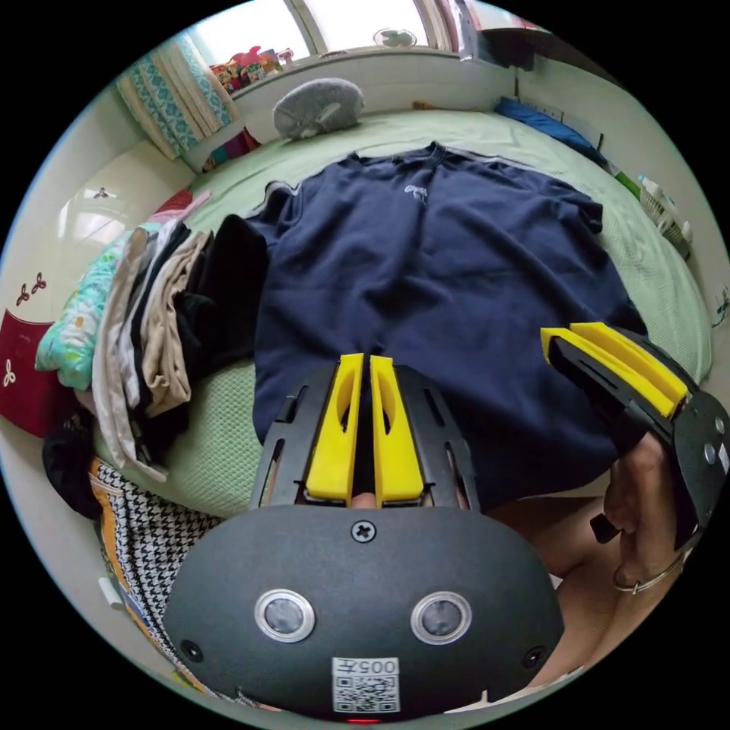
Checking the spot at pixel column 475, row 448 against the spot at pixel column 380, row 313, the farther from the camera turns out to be the spot at pixel column 380, row 313.
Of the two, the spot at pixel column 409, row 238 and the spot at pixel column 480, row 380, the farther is the spot at pixel column 409, row 238.
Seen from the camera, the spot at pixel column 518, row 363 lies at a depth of 20.5 cm.
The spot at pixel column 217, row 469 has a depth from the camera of 25.6 cm.
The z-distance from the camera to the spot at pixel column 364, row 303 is 25.9 cm.
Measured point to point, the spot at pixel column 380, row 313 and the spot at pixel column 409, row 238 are 13.4 cm apart.
